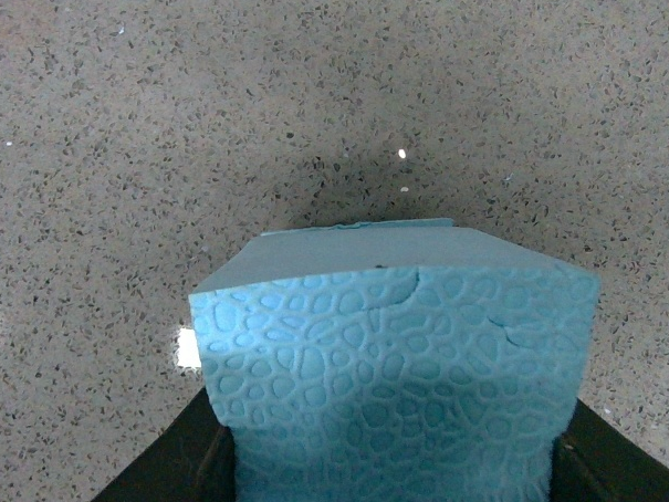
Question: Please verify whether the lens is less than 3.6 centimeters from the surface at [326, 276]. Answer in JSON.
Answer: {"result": false}

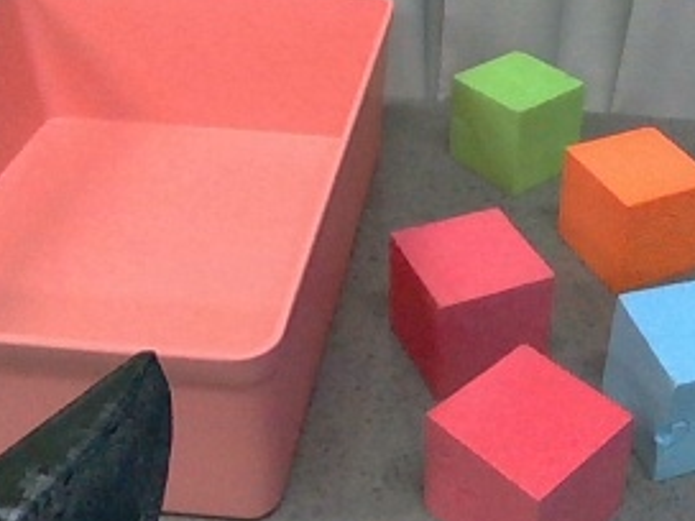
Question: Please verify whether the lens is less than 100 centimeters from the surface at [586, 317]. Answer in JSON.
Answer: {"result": true}

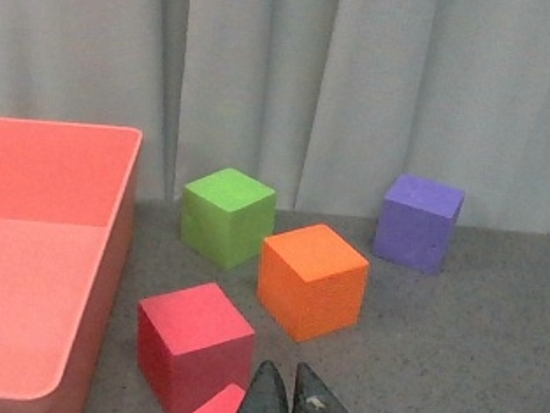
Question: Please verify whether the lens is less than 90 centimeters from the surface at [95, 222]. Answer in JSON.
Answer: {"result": true}

